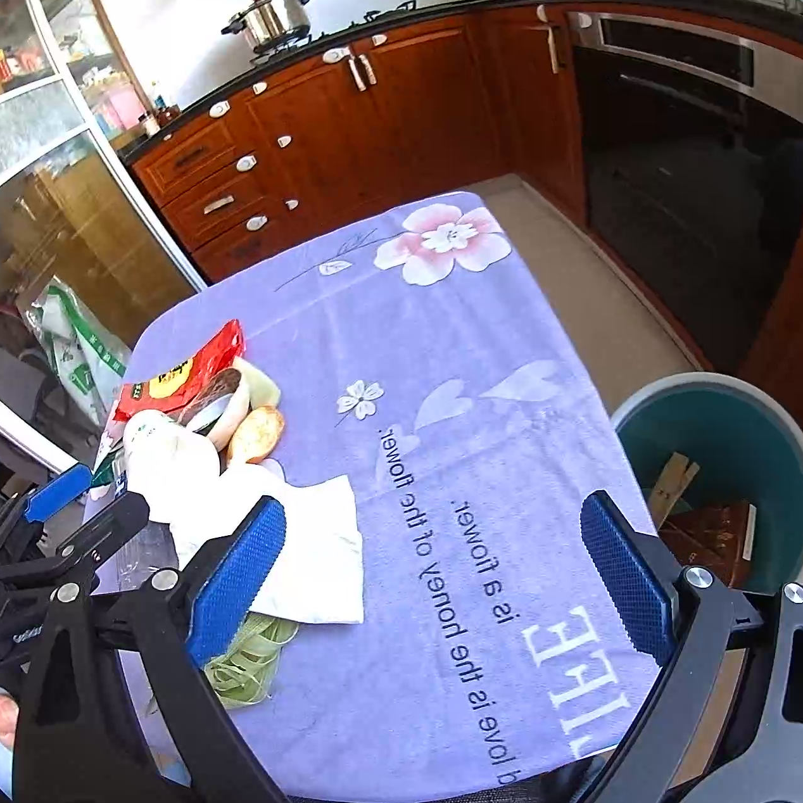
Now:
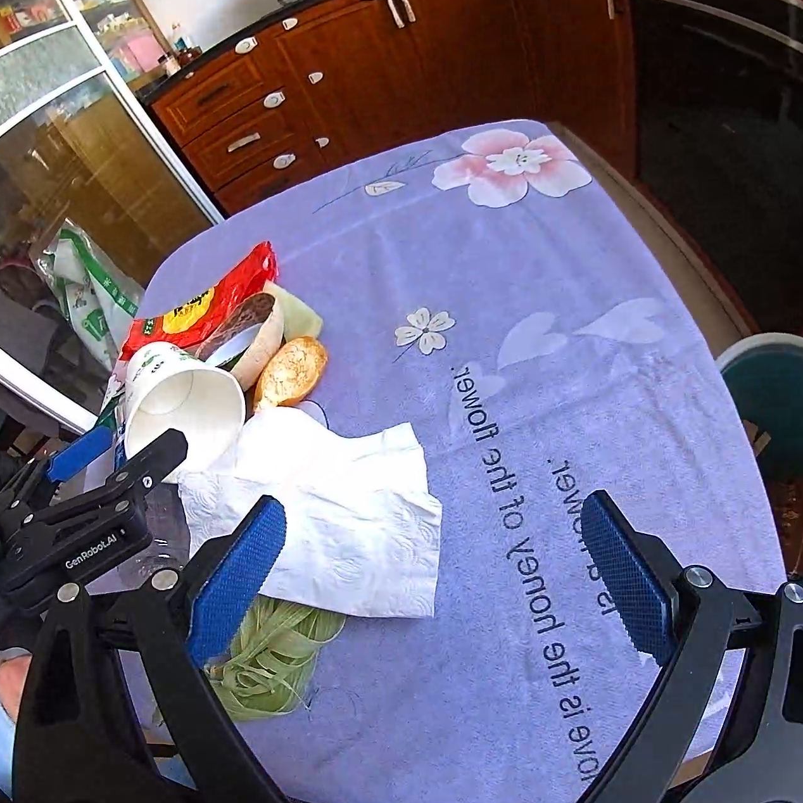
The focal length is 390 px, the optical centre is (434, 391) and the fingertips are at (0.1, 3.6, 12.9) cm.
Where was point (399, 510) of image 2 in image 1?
[337, 542]
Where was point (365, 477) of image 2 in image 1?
[311, 517]
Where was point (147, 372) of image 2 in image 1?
[142, 436]
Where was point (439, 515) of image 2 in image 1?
[367, 546]
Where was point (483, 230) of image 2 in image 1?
[412, 307]
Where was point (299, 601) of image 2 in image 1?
[264, 612]
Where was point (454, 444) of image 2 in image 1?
[379, 491]
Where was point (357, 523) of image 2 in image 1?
[305, 551]
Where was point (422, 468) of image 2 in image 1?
[354, 510]
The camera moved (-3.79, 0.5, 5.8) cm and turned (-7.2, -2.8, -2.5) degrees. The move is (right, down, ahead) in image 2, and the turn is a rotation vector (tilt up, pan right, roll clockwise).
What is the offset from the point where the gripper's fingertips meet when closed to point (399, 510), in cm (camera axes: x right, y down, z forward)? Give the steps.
In image 1: (337, 542)
Lens distortion: too large to triangulate
Depth by eye: about 16.5 cm
Right of the camera: about -1.5 cm
Down from the camera: about 5.2 cm
Offset = (right, down, depth) - fingertips = (-1.5, 5.2, 16.5) - (0.1, 3.6, 12.9) = (-1.6, 1.6, 3.6) cm
Between the fingers? no
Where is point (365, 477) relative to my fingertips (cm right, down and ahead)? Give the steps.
In image 1: (311, 517)
Lens distortion: too large to triangulate
Depth by eye: about 18.4 cm
Right of the camera: about -3.4 cm
Down from the camera: about 4.1 cm
Offset = (right, down, depth) - fingertips = (-3.4, 4.1, 18.4) - (0.1, 3.6, 12.9) = (-3.5, 0.5, 5.5) cm
Between the fingers? no
